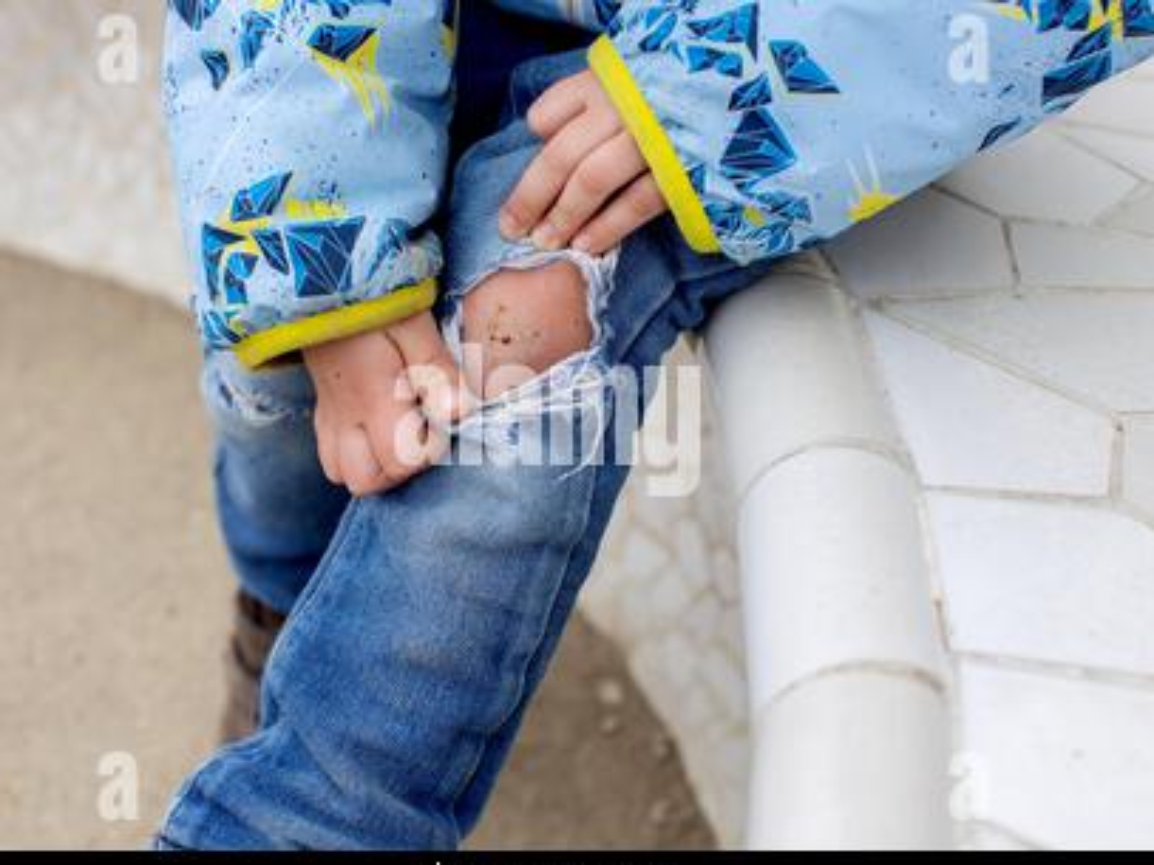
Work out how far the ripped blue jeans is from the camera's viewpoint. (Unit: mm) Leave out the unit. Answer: 1128
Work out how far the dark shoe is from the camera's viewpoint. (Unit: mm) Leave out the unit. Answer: 1619
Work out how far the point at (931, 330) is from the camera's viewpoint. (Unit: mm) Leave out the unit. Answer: 1178
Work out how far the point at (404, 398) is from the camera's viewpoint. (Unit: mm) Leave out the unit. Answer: 1147
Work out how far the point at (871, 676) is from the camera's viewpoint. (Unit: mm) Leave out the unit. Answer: 977
